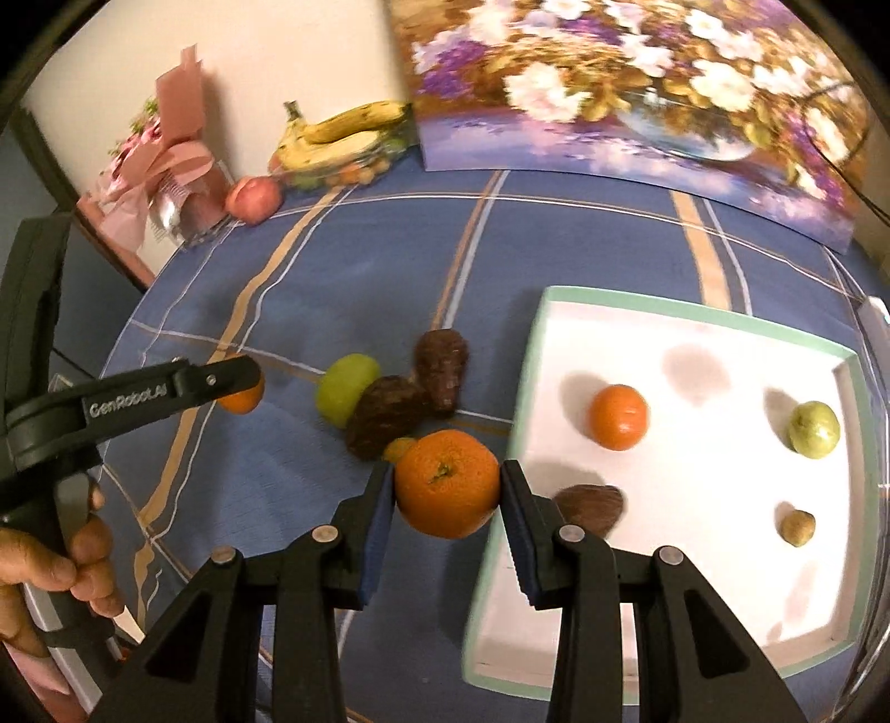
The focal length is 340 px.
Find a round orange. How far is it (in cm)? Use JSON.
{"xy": [448, 484], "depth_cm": 10.3}
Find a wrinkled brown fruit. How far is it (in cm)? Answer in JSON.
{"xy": [589, 506], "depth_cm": 14.0}
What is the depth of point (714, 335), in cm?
18.4
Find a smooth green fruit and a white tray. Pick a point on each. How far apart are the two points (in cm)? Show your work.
Smooth green fruit: pixel (347, 389), depth ≈ 20.4 cm
White tray: pixel (718, 519), depth ≈ 13.8 cm
Offset in the image plane ≈ 23.2 cm
Depth offset = 20.4 - 13.8 = 6.6 cm
Straight-line distance = sqrt(offset in the image plane^2 + depth offset^2) = sqrt(23.2^2 + 6.6^2) = 24.1 cm
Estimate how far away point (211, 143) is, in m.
0.447
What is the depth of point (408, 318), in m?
0.257
